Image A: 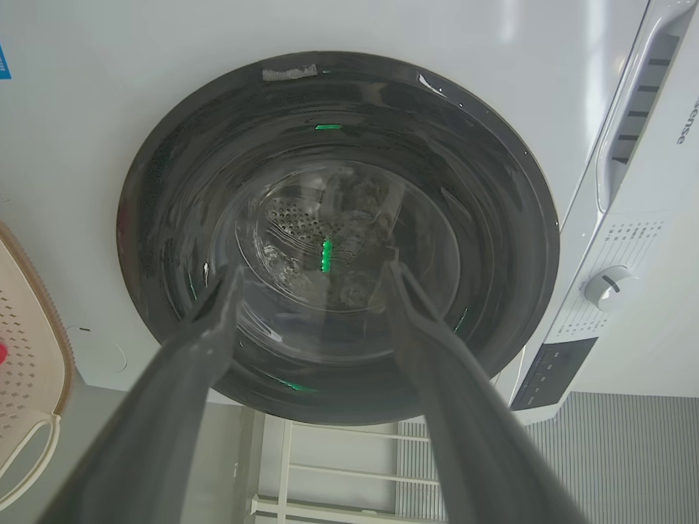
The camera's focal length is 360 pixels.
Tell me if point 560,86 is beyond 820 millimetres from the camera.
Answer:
No
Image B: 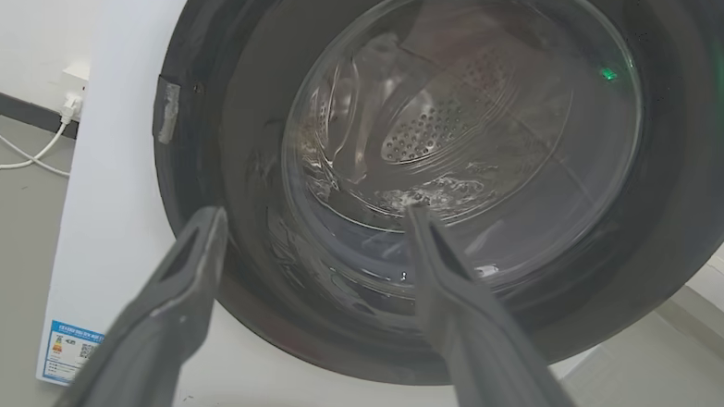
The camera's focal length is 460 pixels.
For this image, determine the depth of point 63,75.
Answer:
914 millimetres
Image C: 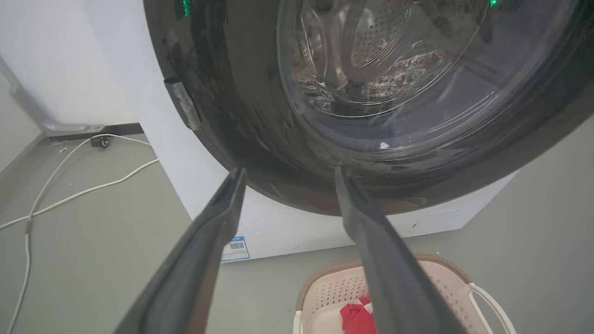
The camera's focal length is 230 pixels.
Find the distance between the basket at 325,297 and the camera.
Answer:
444 millimetres
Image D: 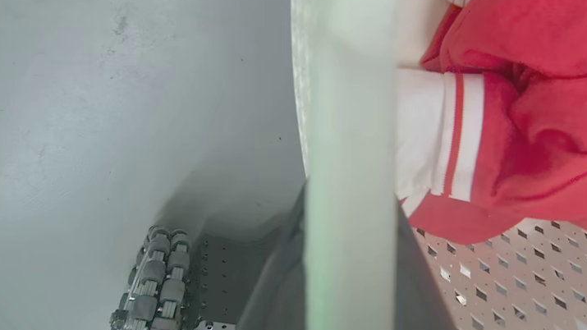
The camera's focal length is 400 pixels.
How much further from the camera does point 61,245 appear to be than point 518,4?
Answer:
365 millimetres
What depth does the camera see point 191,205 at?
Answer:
525 millimetres
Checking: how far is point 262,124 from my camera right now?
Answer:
492 millimetres
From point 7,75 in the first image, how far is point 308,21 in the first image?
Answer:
330 millimetres
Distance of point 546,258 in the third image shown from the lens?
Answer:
536 millimetres
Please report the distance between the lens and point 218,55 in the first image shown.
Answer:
315 millimetres
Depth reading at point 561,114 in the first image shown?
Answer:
343 millimetres
